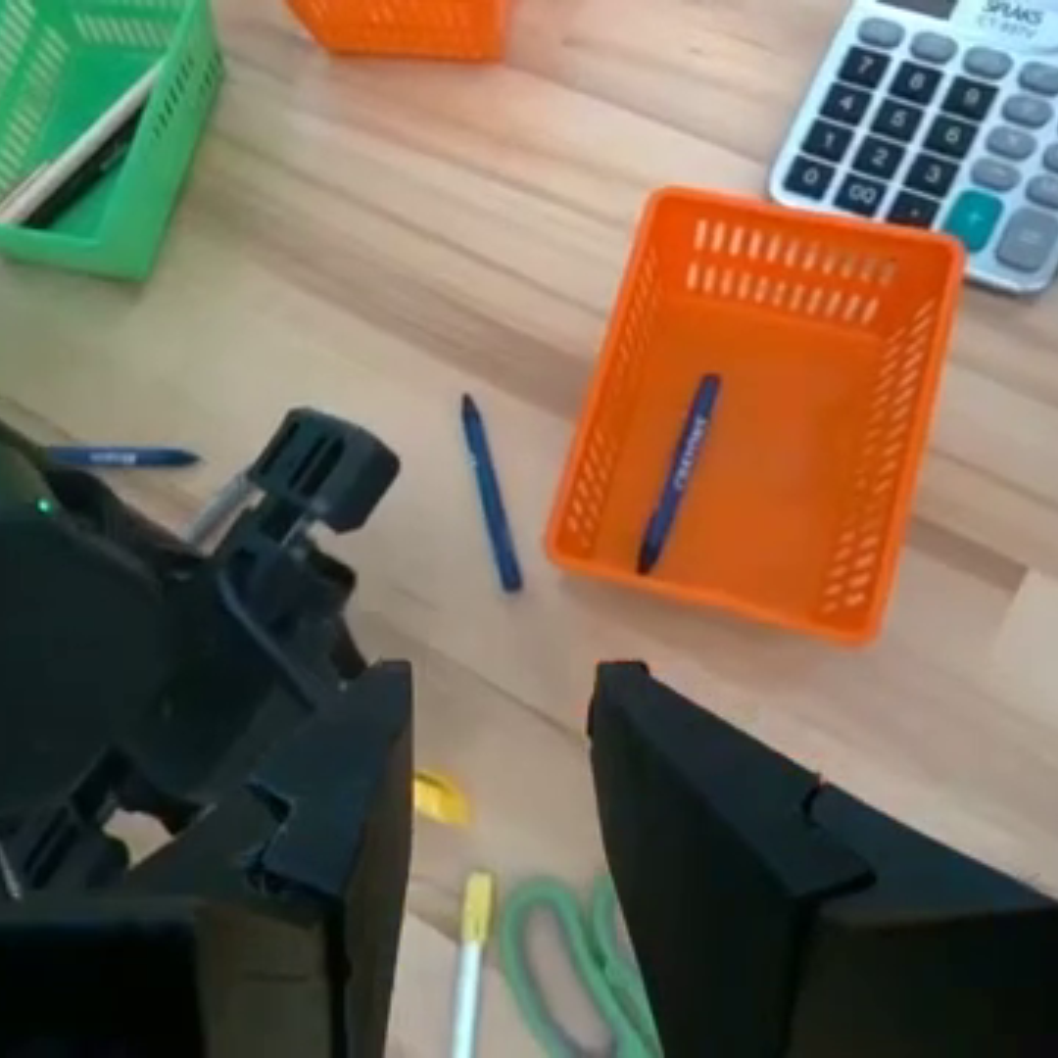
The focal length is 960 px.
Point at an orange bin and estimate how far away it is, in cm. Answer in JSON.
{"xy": [786, 298], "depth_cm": 38.7}
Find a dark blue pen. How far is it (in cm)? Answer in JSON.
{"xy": [695, 436], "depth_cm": 38.3}
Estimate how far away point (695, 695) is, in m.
0.368
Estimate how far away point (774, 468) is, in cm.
38.0
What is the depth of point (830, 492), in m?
0.374
